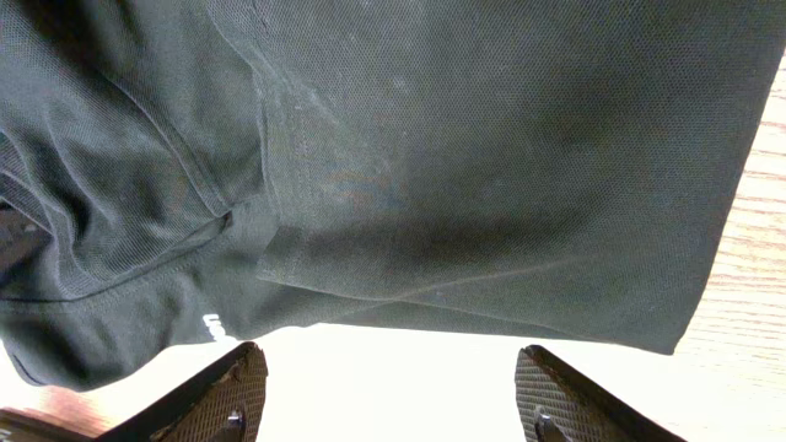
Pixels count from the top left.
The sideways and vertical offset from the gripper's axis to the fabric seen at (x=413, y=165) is 1 cm to the right and 2 cm up.
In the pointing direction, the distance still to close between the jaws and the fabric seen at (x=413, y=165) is 9 cm.
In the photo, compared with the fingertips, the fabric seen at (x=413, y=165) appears higher.
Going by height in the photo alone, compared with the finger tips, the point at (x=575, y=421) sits lower.
